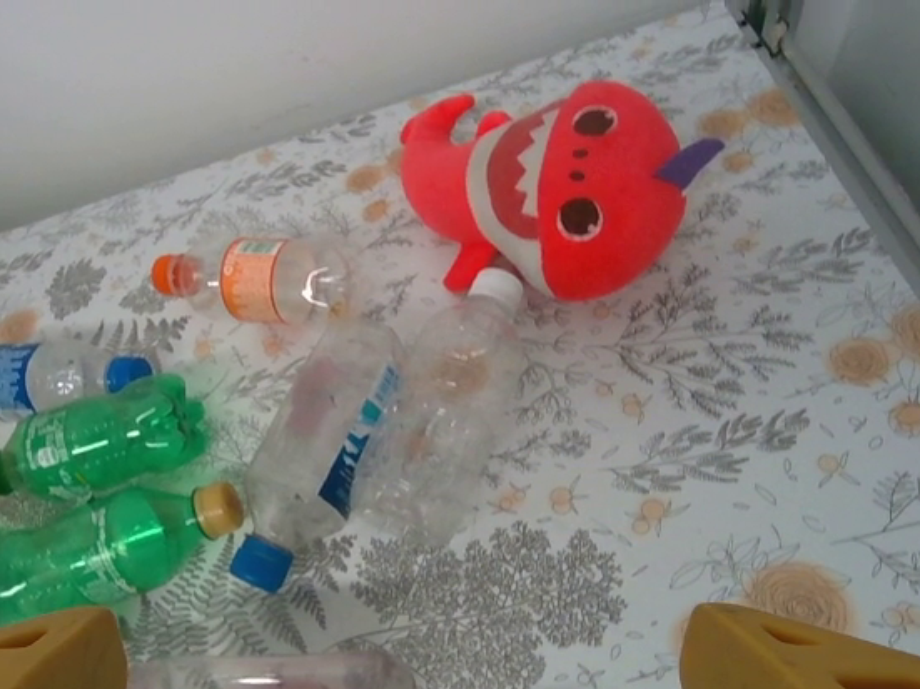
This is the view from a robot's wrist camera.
Would a hand coming straight in from the left edge of the frame pass the white cap at pixel [500, 284]'s horizontal position before reaching the green bottle at pixel [80, 449]'s?
no
Looking from the camera, should the label 'the white cap at pixel [500, 284] is on the left of the green bottle at pixel [80, 449]' be rejected?
yes
Which side of the red plush toy is the inner side, facing the blue cap at pixel [261, 563], in the image, right or left?
left
Held up as a printed transparency and seen from its printed side, which side of the blue cap at pixel [261, 563] would the red plush toy be on, left or right?
right
